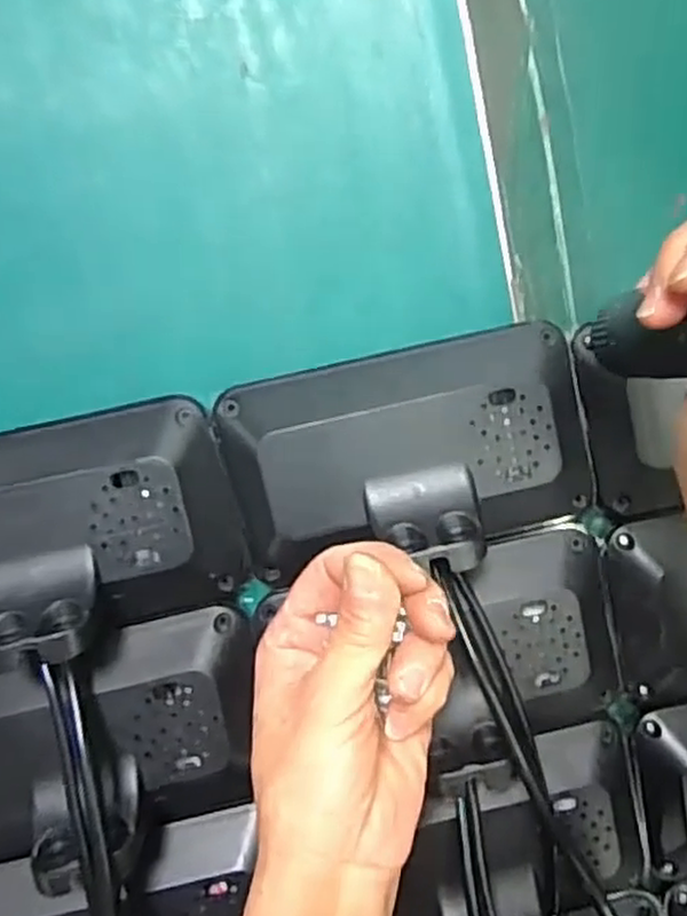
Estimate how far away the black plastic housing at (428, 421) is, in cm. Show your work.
Endpoints: (233, 490), (579, 413)
Actual size ≈ 15.5 cm
Size in pixels = √((579 − 233)² + (490 − 413)²) = 354 px
Focal length ≈ 810 px
Distance = focal length × actual size ÷ size in pixels = 810 × 15.5 ÷ 354 = 35.5 cm
